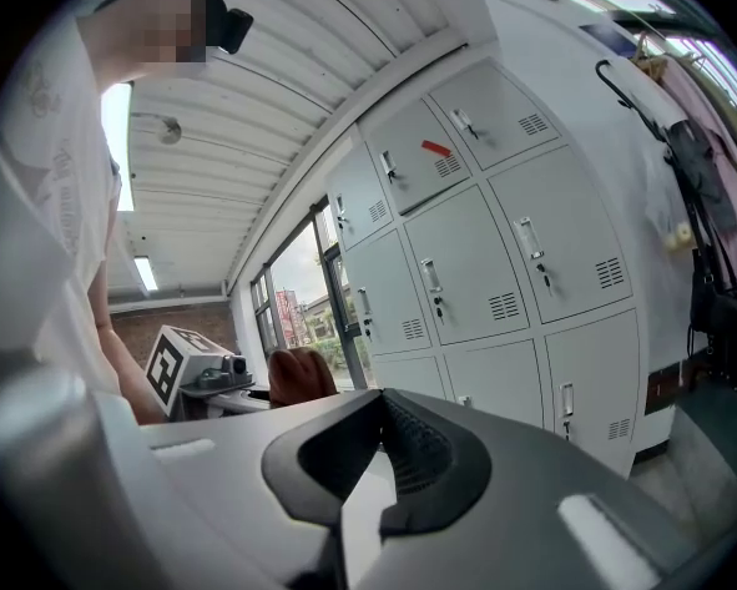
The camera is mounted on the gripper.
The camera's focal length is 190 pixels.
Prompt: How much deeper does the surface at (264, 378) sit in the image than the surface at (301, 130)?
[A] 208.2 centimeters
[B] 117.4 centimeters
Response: A

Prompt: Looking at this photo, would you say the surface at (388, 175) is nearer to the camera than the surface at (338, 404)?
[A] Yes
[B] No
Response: B

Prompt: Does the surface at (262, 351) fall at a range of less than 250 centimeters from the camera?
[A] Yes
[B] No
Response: B

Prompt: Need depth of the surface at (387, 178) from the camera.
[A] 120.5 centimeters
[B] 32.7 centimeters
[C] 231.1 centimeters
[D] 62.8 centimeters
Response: D

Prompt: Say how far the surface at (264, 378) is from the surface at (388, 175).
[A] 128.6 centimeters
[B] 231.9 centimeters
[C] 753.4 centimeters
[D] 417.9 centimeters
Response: D

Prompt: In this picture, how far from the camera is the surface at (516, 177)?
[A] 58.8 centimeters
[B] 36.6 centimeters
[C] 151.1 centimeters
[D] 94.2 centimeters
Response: B

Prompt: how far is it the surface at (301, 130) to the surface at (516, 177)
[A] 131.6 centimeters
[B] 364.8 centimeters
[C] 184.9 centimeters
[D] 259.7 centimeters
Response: C

